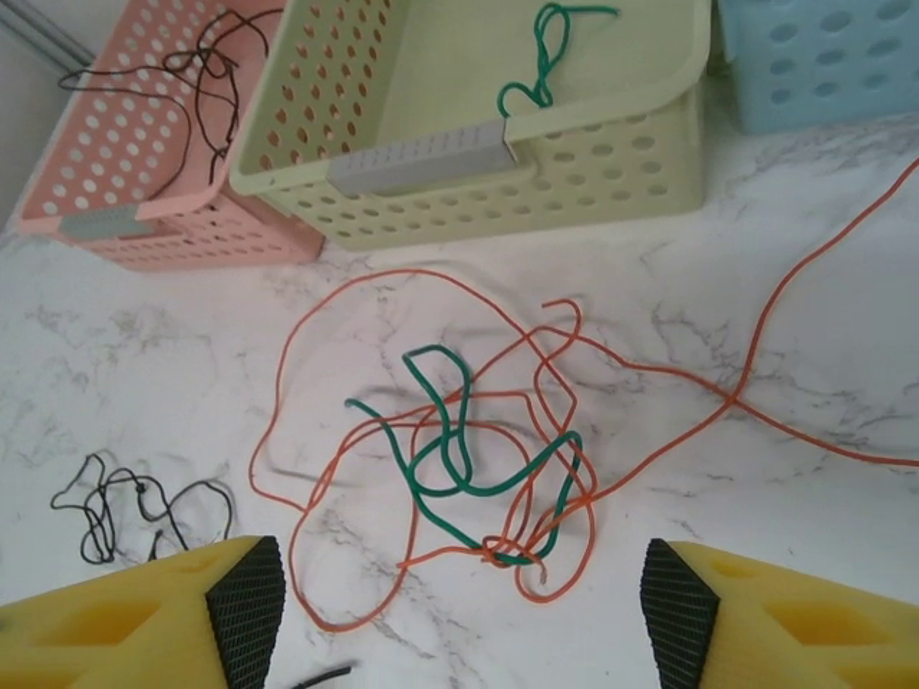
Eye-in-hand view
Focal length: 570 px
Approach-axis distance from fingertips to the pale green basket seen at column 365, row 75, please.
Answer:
12.5 inches.
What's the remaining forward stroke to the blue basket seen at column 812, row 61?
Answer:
6.0 inches.
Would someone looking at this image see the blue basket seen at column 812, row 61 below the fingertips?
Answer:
No.
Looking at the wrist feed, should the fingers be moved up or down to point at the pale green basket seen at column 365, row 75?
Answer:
Up.
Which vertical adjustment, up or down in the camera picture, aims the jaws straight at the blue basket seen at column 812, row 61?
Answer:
Up.
